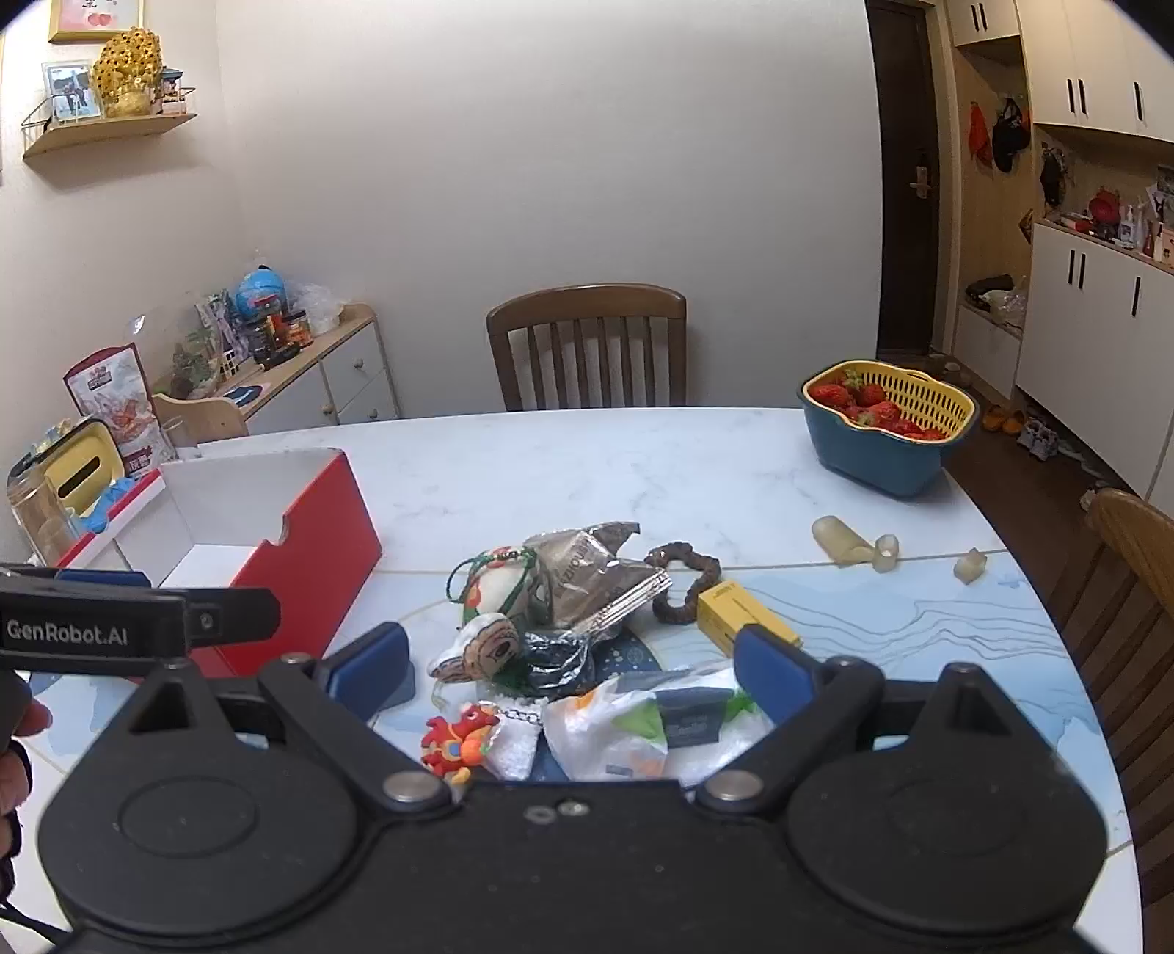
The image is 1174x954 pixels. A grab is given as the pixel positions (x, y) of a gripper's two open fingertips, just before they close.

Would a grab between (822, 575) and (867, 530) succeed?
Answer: Yes

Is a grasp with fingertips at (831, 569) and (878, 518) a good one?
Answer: No

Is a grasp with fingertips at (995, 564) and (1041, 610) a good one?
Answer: No

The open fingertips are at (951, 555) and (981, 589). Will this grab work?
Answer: Yes

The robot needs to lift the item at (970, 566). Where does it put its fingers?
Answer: [[955, 557], [981, 585]]

